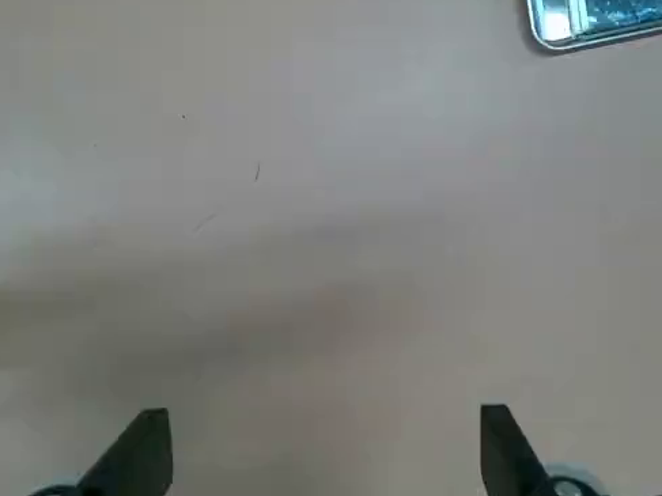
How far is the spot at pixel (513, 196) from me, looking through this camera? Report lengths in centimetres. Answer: 54.6 cm
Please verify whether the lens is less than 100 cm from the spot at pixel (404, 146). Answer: yes
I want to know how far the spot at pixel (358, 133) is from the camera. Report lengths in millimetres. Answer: 548 mm
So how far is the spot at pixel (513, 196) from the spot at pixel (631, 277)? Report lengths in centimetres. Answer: 15.8 cm
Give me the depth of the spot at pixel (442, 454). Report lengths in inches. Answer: 23.9 in
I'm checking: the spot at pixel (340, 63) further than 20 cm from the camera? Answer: yes
